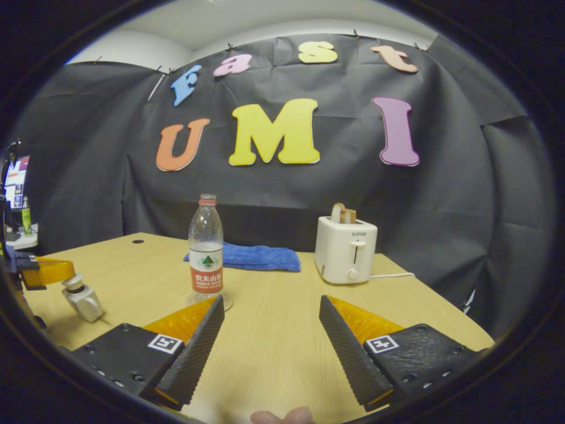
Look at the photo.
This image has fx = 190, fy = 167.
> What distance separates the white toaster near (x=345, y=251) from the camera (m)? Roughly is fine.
0.39 m
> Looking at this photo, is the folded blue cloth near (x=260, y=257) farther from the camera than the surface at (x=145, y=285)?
yep
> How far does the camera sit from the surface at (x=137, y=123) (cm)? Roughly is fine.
91 cm
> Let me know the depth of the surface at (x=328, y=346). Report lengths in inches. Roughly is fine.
8 in
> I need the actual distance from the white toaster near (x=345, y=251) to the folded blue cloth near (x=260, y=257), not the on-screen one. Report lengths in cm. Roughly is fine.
28 cm
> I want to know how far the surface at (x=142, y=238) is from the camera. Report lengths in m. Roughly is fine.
0.71 m
